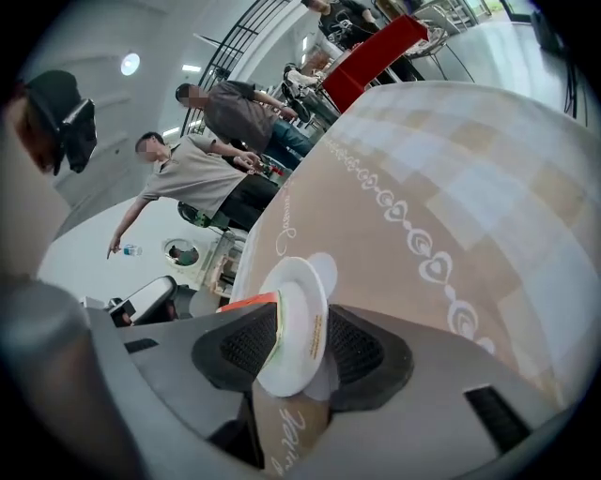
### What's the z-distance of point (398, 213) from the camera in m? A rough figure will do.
0.09 m

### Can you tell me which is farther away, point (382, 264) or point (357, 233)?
point (357, 233)

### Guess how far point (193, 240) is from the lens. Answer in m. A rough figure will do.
2.16 m

